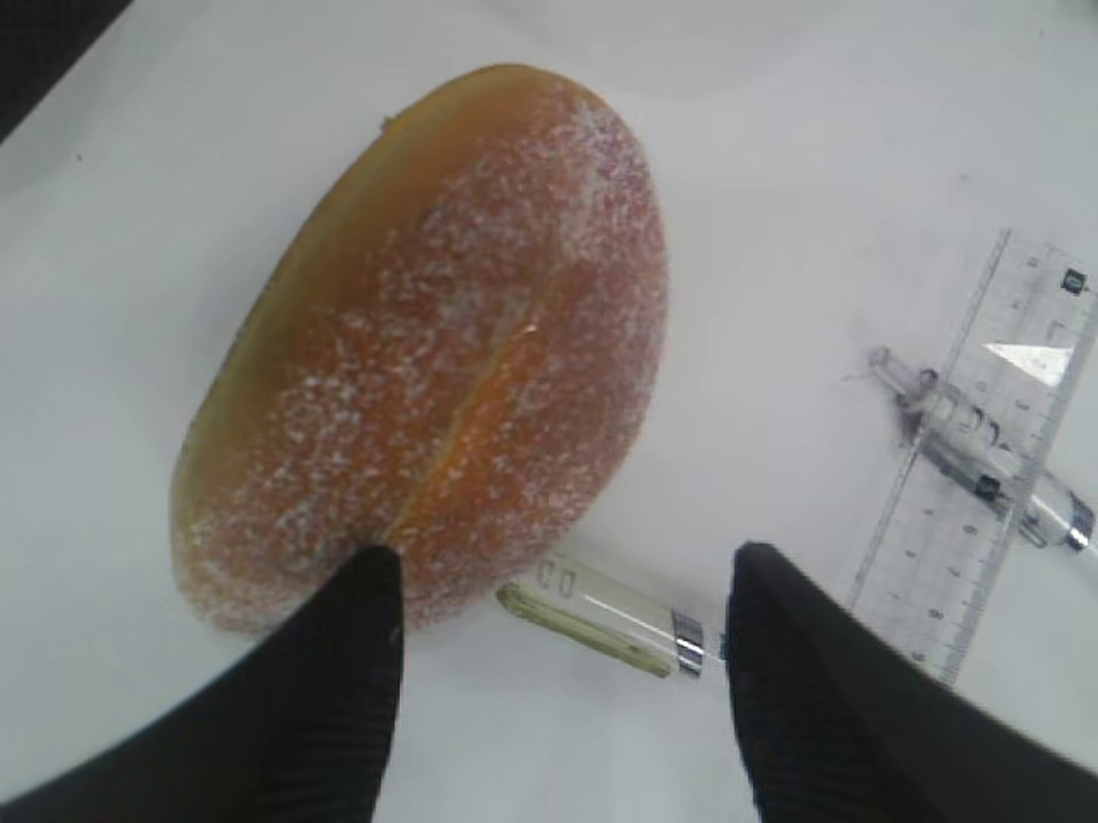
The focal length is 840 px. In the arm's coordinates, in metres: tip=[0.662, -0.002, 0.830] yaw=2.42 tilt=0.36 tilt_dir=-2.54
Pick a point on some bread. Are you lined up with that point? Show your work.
Bread: at (433, 386)
Spot straight below the gripper: (551, 567)
Gap right in the image ≈ -0.019 m
Gap up in the image ≈ 0.031 m
Image right, in the arm's axes = (cos(yaw), sin(yaw)) = (cos(2.42), sin(2.42)) = (-0.751, 0.661)
Image up, in the arm's axes = (-sin(yaw), cos(yaw)) = (-0.661, -0.751)
Move = gap right · image right + gap up · image up = -0.019 · (-0.751, 0.661) + 0.031 · (-0.661, -0.751) = (-0.006, -0.036) m
Target = tip + move = (0.662, -0.002) + (-0.006, -0.036) = (0.656, -0.038) m
Distance to move = √((-0.006)² + (-0.036)²) = 0.036 m
Lined up (within 0.02 m)? 0.036 ≥ 0.02, so no
